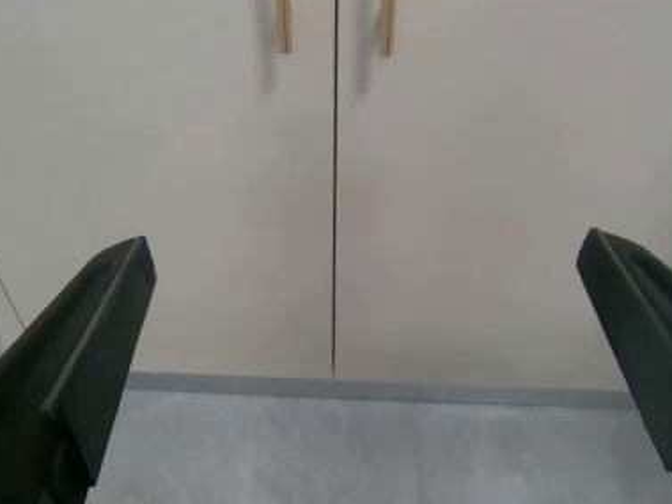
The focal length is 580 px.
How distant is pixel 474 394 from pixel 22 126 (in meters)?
0.648

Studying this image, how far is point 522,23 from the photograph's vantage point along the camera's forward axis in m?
0.443

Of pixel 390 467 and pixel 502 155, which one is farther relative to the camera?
pixel 390 467

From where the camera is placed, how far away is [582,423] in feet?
2.614

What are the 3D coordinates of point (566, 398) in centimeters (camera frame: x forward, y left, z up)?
(80.9, -32.7, -20.8)

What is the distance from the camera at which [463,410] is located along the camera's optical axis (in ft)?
2.673

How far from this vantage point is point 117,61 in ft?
1.553

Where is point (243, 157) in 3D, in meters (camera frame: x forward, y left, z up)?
(0.527, 0.084, 0.086)

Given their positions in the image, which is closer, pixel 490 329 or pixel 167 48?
pixel 167 48

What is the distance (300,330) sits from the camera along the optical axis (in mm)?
673

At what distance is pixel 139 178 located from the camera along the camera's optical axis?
54.4 cm

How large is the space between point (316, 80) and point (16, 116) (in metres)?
0.270

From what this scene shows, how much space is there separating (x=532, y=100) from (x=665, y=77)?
4.05 inches

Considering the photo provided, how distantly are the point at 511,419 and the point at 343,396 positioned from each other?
240 mm

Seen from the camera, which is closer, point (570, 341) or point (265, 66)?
point (265, 66)

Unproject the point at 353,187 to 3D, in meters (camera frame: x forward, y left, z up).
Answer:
(0.544, -0.016, 0.060)

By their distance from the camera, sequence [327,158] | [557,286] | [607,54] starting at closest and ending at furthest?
[607,54]
[327,158]
[557,286]

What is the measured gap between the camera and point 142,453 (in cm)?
76.0

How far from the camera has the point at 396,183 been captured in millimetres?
539

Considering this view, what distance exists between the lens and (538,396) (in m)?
0.809

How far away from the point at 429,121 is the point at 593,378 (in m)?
0.415

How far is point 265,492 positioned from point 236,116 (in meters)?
0.481

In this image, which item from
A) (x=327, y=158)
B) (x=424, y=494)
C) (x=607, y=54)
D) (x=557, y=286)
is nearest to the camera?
(x=607, y=54)
